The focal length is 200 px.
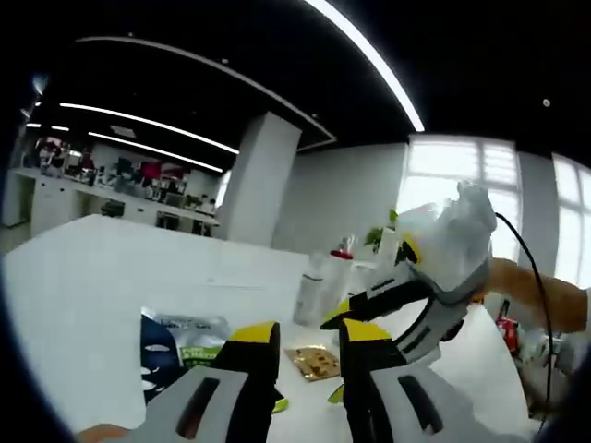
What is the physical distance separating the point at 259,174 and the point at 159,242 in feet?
8.594

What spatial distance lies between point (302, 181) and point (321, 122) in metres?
1.292

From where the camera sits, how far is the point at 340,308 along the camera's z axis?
21.3 cm

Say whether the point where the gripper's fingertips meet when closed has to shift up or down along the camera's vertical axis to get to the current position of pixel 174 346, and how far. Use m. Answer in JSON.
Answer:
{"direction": "down", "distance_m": 0.065}

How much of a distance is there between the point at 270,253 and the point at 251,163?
229.6 centimetres

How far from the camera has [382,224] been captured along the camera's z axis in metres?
2.542

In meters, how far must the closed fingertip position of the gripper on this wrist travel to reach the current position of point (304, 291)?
0.192

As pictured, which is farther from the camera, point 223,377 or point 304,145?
point 304,145

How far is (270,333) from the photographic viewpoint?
0.090 meters

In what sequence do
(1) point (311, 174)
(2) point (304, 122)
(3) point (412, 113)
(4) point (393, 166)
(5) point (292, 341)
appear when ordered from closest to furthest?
1. (5) point (292, 341)
2. (3) point (412, 113)
3. (4) point (393, 166)
4. (2) point (304, 122)
5. (1) point (311, 174)

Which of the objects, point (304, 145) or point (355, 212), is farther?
point (304, 145)

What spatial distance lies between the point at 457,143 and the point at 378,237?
2286mm

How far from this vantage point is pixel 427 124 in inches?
82.66

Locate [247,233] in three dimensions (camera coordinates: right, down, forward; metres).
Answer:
(-0.875, 0.036, 2.963)

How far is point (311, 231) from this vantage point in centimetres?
341.4

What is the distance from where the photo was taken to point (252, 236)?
3.022 meters

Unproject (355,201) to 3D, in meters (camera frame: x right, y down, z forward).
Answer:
(0.784, -0.462, 2.928)

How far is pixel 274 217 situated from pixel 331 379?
313.8 centimetres

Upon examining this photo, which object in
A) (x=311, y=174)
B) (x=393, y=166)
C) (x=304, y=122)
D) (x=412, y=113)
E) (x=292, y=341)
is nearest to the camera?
(x=292, y=341)

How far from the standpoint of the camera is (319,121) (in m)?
2.865

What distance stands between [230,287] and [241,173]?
2832mm

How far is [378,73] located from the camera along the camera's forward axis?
1337 millimetres

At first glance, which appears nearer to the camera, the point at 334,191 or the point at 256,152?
the point at 256,152

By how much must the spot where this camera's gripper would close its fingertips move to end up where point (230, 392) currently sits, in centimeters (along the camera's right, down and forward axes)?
(-2.1, 0.2, -8.0)

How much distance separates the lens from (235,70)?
1.753 metres

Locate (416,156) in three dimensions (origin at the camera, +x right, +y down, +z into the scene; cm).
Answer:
(159.8, -107.5, 232.1)

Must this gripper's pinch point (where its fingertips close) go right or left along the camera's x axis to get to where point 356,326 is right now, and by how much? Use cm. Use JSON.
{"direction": "right", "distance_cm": 3.2}
